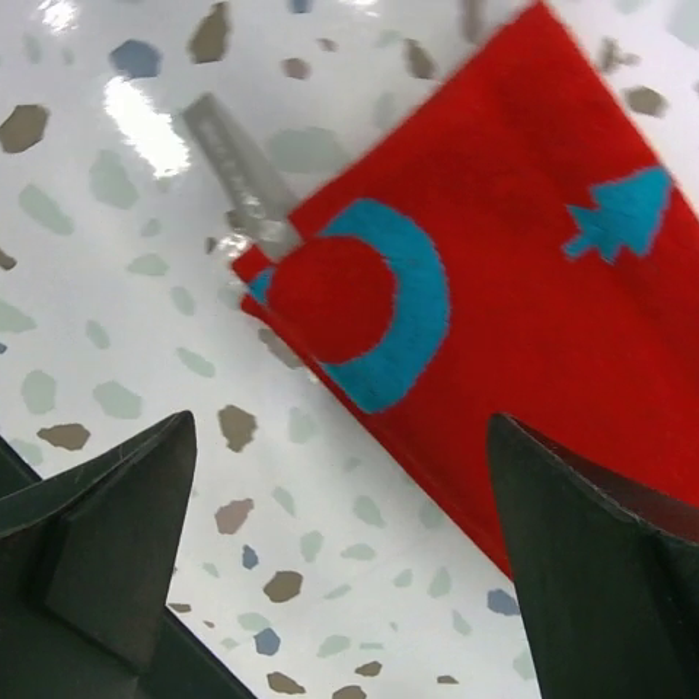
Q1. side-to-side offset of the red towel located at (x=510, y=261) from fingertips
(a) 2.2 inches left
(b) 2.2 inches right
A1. b

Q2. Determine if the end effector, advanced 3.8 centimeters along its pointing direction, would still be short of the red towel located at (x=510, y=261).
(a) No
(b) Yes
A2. b

